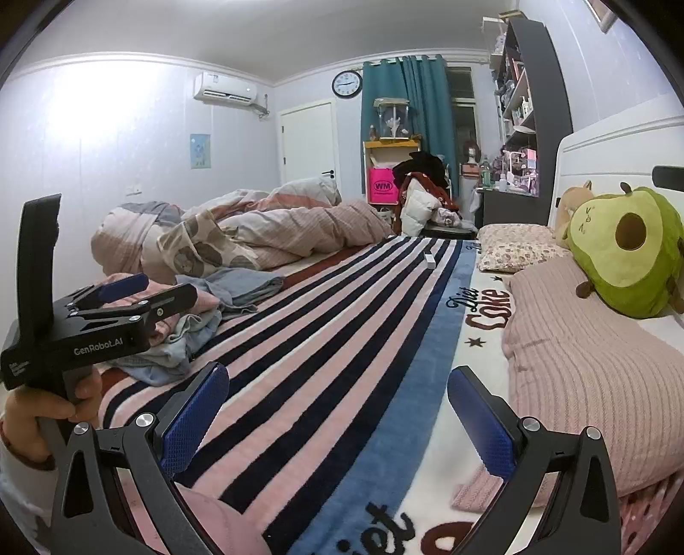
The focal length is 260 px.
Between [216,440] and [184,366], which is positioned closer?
[216,440]

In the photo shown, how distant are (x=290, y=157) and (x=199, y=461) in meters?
3.808

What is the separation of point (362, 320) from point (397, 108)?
275.1cm

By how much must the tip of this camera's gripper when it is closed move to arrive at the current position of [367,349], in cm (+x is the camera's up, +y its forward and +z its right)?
(-6.8, 32.8, 5.3)

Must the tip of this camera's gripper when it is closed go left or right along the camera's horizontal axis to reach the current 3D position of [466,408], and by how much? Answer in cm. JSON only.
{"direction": "right", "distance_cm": 5.1}

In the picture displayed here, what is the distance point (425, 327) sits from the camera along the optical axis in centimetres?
50.8

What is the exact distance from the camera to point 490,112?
2057 mm

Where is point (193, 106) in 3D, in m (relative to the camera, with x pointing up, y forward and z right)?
(2.037, 2.059, -1.587)

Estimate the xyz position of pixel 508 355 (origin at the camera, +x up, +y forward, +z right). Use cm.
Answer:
(-11.0, 36.6, 28.7)

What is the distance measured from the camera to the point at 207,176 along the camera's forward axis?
251.9 centimetres

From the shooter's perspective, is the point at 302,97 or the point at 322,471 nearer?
the point at 322,471

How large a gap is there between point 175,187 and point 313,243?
2.174 metres

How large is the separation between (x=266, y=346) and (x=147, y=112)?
279.0 cm

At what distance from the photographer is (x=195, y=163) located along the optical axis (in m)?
2.330

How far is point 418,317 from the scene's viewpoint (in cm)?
55.2

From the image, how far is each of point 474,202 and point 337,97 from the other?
94.88 inches

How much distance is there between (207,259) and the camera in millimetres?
701

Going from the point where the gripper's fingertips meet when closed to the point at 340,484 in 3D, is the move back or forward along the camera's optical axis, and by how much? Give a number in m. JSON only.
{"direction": "forward", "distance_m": 0.087}

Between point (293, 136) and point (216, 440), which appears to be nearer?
point (216, 440)

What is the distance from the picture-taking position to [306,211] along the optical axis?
958mm

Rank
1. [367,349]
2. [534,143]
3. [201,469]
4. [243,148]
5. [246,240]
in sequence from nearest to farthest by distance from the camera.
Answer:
[201,469] < [367,349] < [246,240] < [534,143] < [243,148]

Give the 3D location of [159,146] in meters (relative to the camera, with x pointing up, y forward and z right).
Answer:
(1.434, 1.890, -1.765)

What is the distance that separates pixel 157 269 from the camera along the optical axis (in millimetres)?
653

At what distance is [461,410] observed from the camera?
0.092 meters

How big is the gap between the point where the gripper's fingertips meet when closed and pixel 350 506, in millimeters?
182

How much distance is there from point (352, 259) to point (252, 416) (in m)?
0.779

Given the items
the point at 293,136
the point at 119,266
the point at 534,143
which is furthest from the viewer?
the point at 293,136
